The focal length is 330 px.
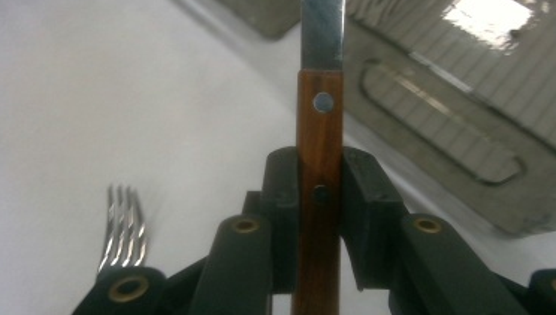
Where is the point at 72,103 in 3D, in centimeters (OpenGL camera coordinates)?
(-14.0, 3.7, -22.5)

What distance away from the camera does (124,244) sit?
18.8 cm

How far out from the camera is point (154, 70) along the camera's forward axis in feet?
0.759

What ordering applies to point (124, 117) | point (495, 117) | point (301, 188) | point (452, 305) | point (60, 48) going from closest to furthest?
point (452, 305)
point (301, 188)
point (495, 117)
point (124, 117)
point (60, 48)

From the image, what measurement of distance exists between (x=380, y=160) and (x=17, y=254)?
21.7 centimetres

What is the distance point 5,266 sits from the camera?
0.616ft

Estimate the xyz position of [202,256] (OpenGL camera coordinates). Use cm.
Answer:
(-4.2, -5.5, -18.3)

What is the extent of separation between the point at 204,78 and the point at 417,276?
7.91 inches

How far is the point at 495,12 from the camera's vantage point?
23.2 cm

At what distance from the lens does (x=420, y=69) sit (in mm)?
132

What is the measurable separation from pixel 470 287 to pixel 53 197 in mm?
225

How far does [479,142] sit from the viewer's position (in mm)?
139

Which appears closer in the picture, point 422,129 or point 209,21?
point 422,129

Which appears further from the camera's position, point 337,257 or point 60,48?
point 60,48

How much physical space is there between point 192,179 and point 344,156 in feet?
0.439

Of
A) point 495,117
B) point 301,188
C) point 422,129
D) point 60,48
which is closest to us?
point 301,188

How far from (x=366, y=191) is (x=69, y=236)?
188 mm

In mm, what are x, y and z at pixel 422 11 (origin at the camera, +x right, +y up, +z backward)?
(108, 109, -235)

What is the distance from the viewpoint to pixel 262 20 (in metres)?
0.218

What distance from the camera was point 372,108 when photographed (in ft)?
0.594

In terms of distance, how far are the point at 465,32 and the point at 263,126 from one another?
6.34 inches

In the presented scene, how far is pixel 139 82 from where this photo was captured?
228mm

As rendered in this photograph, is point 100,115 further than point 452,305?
Yes
